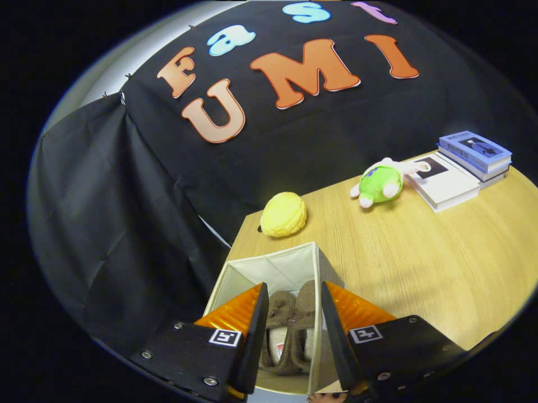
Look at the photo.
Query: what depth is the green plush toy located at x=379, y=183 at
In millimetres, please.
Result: The green plush toy located at x=379, y=183 has a depth from the camera of 438 mm.
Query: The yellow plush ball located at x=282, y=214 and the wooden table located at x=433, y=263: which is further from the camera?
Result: Of the yellow plush ball located at x=282, y=214 and the wooden table located at x=433, y=263, the one sitting further away is the yellow plush ball.
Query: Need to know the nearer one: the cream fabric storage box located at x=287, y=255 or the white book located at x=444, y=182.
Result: Of the cream fabric storage box located at x=287, y=255 and the white book located at x=444, y=182, the camera is closer to the cream fabric storage box.
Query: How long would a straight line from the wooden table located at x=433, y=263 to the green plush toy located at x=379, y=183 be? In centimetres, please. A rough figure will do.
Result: The direct distance between the wooden table located at x=433, y=263 and the green plush toy located at x=379, y=183 works out to 27 cm.
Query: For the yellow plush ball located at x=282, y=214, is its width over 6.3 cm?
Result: Yes
